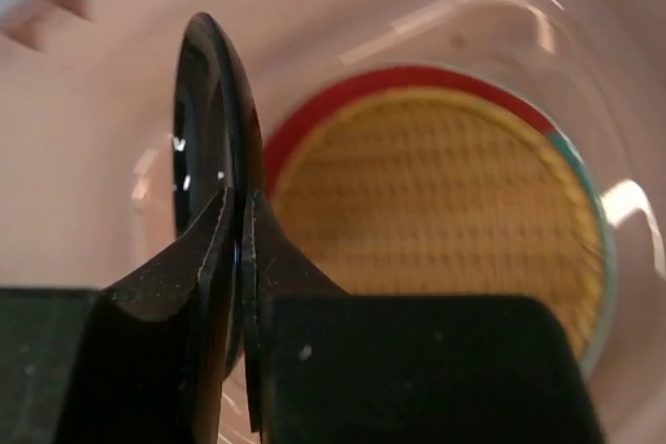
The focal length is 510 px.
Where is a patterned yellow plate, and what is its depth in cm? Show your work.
Position in the image: (419, 179)
Opposite edges: (272, 137), (613, 253)
Size in pixels = √((613 - 272)² + (253 - 137)²) = 360 px
True size ≈ 19.3 cm
Distance from the camera = focal length × true size / size in pixels = 510 × 19.3 / 360 = 27.3 cm
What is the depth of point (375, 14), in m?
0.342
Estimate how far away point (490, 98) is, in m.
0.270
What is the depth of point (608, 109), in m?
0.264
